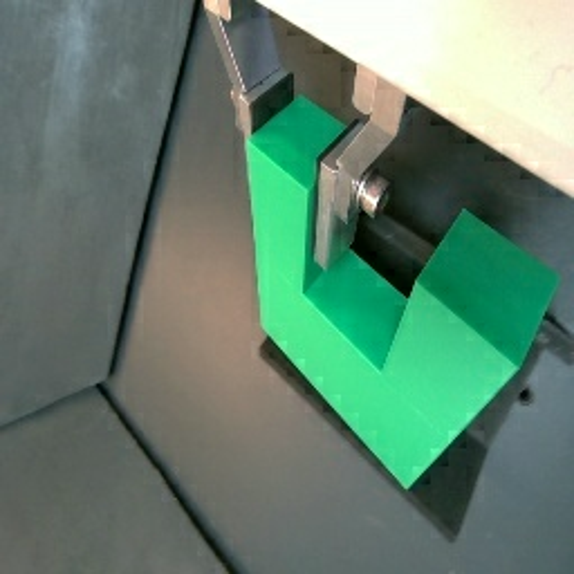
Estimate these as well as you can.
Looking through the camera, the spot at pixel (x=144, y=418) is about 0.316 meters away.
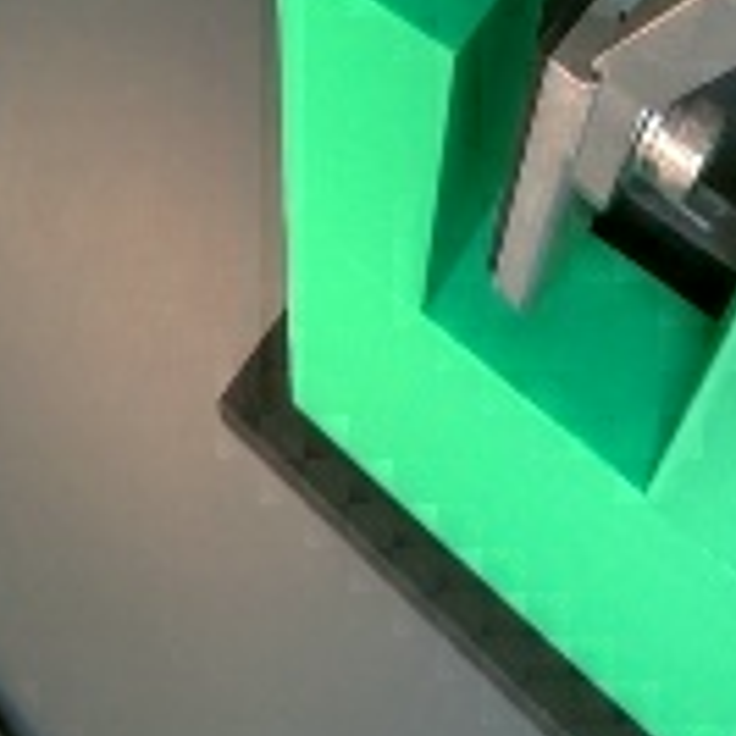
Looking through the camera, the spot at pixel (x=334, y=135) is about 0.134 meters away.
